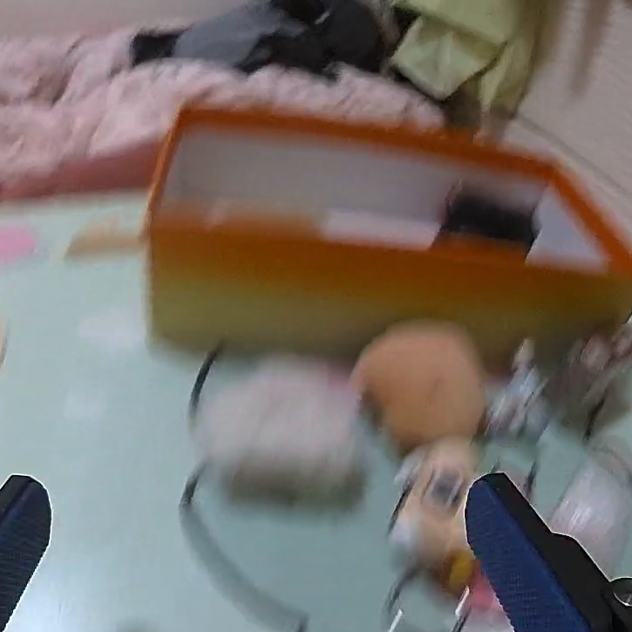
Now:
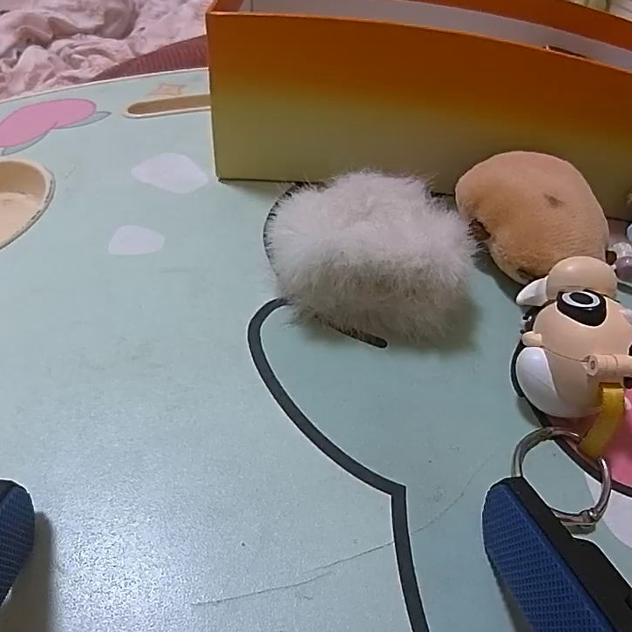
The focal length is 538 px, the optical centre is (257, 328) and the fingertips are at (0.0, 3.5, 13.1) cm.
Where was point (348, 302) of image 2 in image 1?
[260, 482]
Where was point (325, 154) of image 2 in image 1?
[246, 324]
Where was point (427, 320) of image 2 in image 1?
[323, 492]
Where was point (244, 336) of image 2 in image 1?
[180, 500]
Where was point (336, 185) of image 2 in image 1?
[253, 378]
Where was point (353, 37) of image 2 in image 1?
[272, 247]
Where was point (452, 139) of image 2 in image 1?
[358, 312]
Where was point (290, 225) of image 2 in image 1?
[215, 423]
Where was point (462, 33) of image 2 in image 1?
[369, 244]
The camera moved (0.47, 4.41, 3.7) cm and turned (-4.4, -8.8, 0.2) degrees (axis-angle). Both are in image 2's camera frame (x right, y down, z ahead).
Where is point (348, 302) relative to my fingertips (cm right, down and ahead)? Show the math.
Same point in image 1: (260, 482)
Lens distortion: small
Corrected for the turn = (260, 482) rotated by (4.4, 8.8, -0.2) degrees = (343, 440)
Parallax in y = 440 - 302 = 138 px
Pixels from centre = 440 - 328 = 112 px
Depth = (focal length × move down - pixels from centre × move ahead) / parallax = (538 × 4.41 - 112 × 3.7) / 138 = (2372.58 - 414.4) / 138 = 1958.18 / 138 = 14.2 cm
Right of the camera = (x - centre x) × depth / focal length = (348 - 257) × 14.2 / 538 = 2.4 cm
Down from the camera = (y - centre y) × depth / focal length = (302 - 328) × 14.2 / 538 = -0.7 cm
Offset = (right, down, depth) - fingertips = (2.4, -0.7, 14.2) - (0.0, 3.5, 13.1) = (2.4, -4.2, 1.1) cm
Is that point where the fingertips would close? no
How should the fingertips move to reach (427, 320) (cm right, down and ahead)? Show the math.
Same point in image 1: (323, 492)
Lens distortion: small
Corrected for the turn = (323, 492) rotated by (4.4, 8.8, -0.2) degrees = (407, 452)
Parallax in y = 452 - 320 = 132 px
Pixels from centre = 452 - 328 = 124 px
Depth = (focal length × move down - pixels from centre × move ahead) / parallax = (538 × 4.41 - 124 × 3.7) / 132 = (2372.58 - 458.8) / 132 = 1913.78 / 132 = 14.5 cm
Right of the camera ≈ 4.8 cm
Down from the camera ≈ -0.2 cm
Offset = (right, down, depth) - fingertips = (4.8, -0.2, 14.5) - (0.0, 3.5, 13.1) = (4.8, -3.7, 1.4) cm
Is that point where the fingertips would close? no
